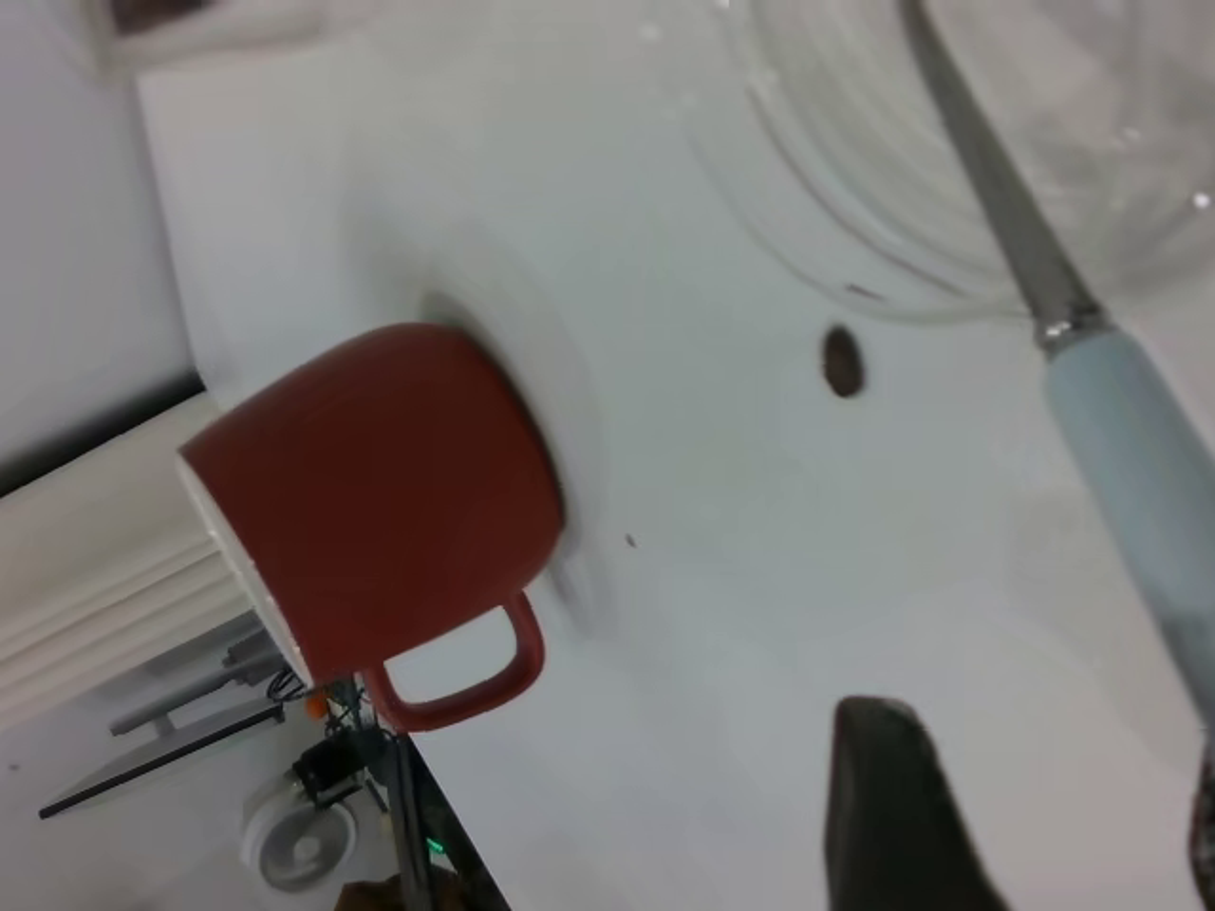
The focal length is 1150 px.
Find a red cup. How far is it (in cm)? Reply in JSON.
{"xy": [376, 494], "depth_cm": 31.1}
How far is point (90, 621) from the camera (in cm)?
96.7
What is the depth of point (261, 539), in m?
0.301
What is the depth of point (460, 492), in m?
0.320
